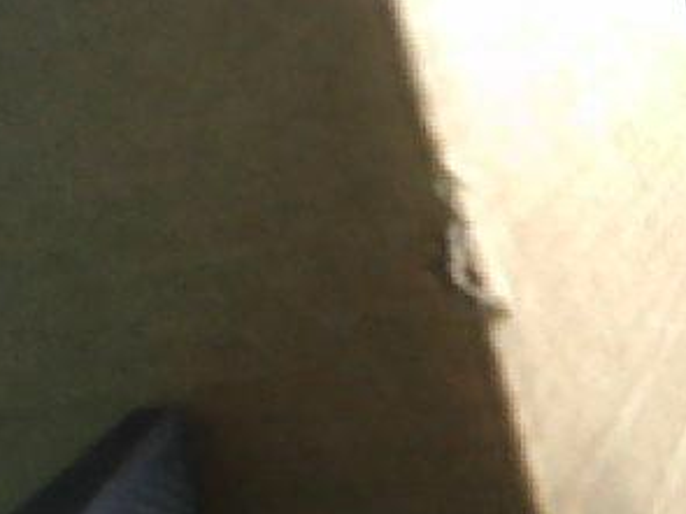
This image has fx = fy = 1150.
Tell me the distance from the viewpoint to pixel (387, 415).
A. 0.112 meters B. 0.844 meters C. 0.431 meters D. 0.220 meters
A
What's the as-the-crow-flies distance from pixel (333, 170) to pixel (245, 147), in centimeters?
0.9 centimeters.
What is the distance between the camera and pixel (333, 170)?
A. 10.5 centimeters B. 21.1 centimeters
A
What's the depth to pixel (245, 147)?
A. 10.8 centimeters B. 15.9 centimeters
A
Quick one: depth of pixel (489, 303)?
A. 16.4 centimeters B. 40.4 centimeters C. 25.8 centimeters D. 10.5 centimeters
D
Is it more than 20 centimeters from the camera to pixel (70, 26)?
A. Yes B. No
B
